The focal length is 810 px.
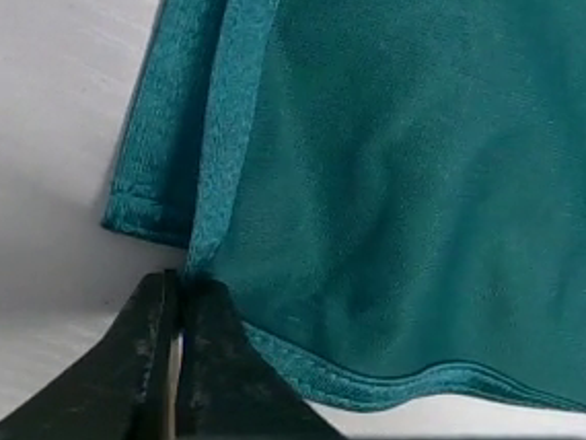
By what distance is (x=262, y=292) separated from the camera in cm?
15.1

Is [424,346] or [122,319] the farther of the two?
[424,346]

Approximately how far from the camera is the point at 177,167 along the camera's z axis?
13.5cm

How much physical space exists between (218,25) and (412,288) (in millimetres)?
65

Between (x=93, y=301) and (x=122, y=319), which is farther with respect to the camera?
(x=93, y=301)

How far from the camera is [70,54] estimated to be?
4.83 inches

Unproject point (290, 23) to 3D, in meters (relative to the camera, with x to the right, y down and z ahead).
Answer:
(-0.001, -0.032, 0.131)

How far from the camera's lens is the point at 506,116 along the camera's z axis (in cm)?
15.4

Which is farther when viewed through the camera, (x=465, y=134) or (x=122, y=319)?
(x=465, y=134)

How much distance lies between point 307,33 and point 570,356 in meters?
0.104

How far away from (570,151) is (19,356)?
0.113m

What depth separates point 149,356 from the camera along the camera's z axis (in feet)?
0.337

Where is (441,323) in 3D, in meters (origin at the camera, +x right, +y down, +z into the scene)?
(0.030, 0.021, 0.170)

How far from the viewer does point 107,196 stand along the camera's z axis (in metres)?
0.136

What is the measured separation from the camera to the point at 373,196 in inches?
5.96

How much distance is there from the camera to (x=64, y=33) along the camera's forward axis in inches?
4.76

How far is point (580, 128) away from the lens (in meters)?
0.161

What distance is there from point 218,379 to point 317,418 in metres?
0.013

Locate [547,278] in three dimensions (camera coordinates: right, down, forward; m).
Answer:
(0.054, 0.012, 0.176)

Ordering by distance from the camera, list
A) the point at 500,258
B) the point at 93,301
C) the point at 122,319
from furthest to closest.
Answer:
the point at 500,258 → the point at 93,301 → the point at 122,319

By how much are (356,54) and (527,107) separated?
1.47 inches

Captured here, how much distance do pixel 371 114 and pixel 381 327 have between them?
0.044m

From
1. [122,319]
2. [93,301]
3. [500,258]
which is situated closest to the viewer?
[122,319]
